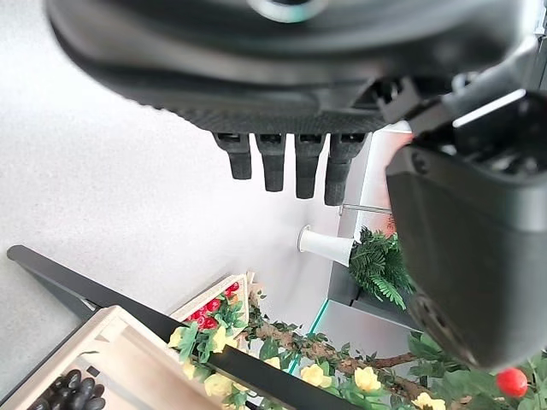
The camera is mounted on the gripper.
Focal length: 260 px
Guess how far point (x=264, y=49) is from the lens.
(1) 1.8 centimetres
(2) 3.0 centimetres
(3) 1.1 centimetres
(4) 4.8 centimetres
4
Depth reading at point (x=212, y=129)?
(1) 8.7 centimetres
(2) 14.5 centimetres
1
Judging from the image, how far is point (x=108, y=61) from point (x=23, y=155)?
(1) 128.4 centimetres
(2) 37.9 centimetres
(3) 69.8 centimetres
3
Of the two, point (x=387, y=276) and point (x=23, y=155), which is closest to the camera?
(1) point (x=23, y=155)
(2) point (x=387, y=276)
1
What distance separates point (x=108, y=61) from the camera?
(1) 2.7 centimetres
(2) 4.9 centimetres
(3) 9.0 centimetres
2
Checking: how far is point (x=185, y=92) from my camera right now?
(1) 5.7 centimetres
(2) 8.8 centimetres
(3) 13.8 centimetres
1
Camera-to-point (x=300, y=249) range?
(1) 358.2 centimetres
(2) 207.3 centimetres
2
